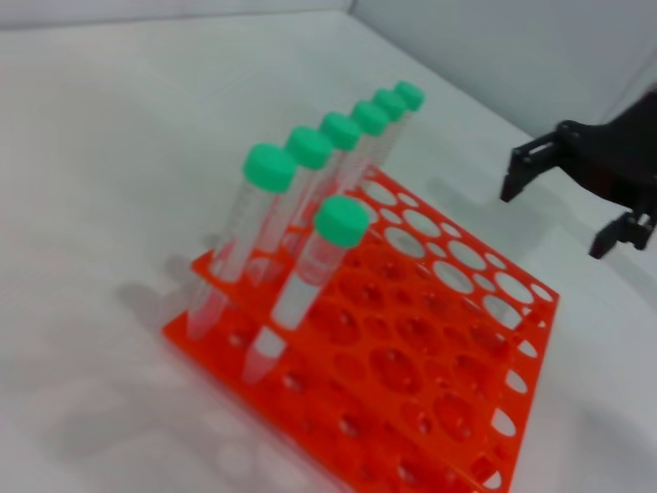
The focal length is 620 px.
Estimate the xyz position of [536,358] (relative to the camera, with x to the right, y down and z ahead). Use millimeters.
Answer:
(120, 61, 353)

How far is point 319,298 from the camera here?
31.0 cm

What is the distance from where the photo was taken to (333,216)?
0.242m

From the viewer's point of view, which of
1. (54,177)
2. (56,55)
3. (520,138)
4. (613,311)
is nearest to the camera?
(54,177)

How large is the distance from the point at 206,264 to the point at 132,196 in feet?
0.414

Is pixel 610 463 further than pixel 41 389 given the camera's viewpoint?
Yes

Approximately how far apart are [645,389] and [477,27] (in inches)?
22.45

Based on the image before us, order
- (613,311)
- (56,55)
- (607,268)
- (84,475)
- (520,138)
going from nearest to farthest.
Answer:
1. (84,475)
2. (56,55)
3. (613,311)
4. (607,268)
5. (520,138)

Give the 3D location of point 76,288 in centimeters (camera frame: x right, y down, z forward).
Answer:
(-12.2, 1.9, 31.3)

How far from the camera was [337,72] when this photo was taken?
731 mm

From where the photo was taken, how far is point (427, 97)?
81.8cm

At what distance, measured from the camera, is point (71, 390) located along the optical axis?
0.270 metres

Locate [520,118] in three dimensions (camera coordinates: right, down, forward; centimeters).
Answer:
(28.5, -18.8, 90.2)

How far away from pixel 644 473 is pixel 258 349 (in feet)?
0.961

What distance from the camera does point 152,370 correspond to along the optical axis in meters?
0.297

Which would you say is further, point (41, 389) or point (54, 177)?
point (54, 177)

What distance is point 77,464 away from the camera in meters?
0.247

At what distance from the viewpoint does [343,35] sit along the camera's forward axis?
850 millimetres

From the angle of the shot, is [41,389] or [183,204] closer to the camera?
[41,389]

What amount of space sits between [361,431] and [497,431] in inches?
2.60

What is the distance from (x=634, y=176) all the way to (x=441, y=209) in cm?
20.3

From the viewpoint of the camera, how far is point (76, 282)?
1.036 ft

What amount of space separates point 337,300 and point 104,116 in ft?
0.779
